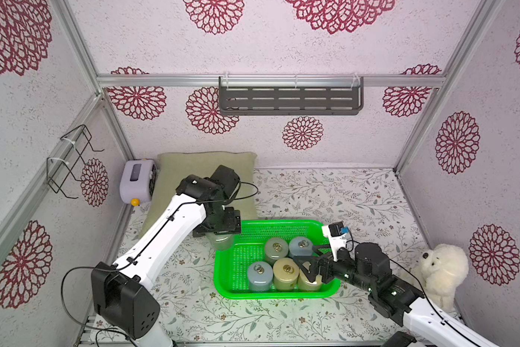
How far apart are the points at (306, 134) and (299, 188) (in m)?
0.225
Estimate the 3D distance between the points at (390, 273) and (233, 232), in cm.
37.7
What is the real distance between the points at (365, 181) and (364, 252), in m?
0.673
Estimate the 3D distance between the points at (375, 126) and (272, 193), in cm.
50.0
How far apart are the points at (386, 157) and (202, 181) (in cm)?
98.7
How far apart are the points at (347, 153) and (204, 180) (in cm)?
85.9
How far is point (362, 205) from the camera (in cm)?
111.7
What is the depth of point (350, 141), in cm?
118.2
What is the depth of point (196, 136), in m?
1.151
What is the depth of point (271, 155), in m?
1.238
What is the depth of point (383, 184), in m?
1.192
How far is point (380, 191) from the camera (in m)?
1.168
